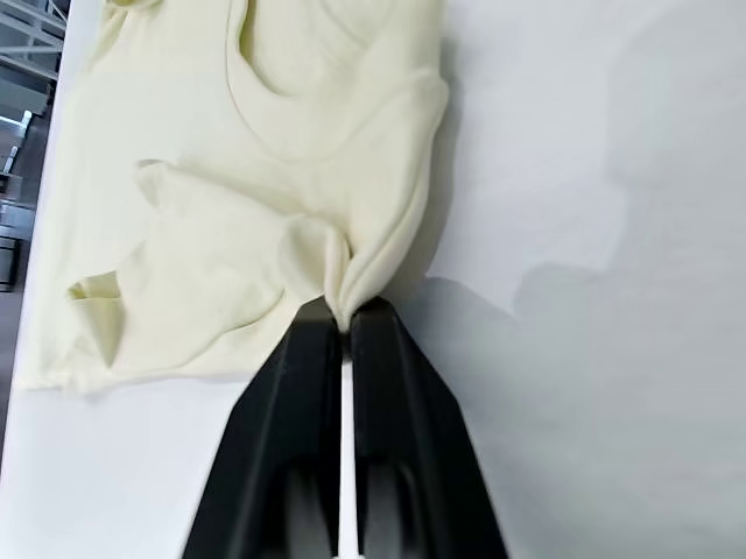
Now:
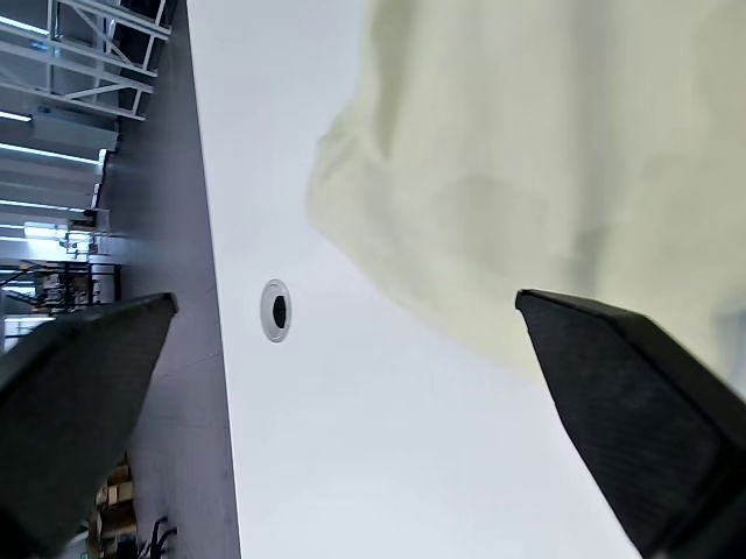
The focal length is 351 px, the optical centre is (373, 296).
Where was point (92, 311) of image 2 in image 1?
on the gripper
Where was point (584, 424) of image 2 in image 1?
on the gripper
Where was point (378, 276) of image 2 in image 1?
[67, 301]
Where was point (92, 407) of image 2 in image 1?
on the gripper
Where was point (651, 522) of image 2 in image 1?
on the gripper
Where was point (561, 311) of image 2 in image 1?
on the gripper
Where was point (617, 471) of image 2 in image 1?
on the gripper
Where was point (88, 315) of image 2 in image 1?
on the gripper
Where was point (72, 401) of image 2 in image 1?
on the gripper
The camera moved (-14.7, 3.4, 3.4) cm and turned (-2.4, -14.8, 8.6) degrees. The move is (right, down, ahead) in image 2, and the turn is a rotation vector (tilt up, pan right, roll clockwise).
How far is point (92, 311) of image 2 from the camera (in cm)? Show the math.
In image 1: it moves with the camera, so can't triangulate
Depth by eye ~ 7.3 cm
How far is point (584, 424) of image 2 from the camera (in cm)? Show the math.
In image 1: it moves with the camera, so can't triangulate
Depth by eye ~ 7.1 cm
